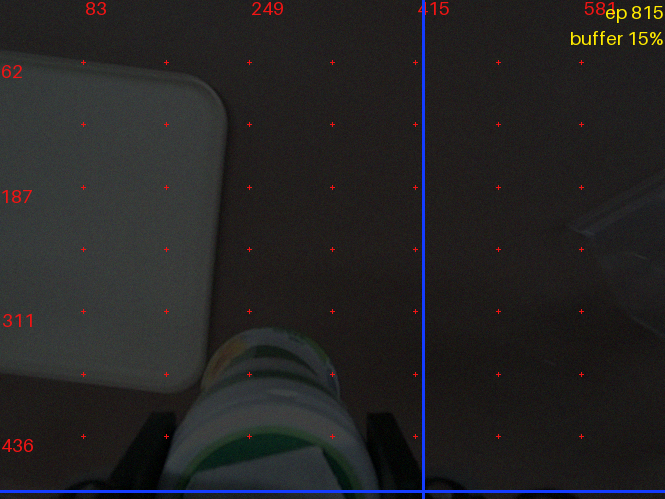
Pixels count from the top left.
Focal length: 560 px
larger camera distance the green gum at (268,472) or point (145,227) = Point (145,227)
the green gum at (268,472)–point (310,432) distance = 0.5 in
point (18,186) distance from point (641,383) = 22.5 in
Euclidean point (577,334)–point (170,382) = 14.3 in
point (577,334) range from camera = 19.7 in
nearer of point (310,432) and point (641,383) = Point (310,432)
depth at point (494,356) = 19.8 in
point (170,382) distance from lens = 19.4 in
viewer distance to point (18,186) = 17.9 in
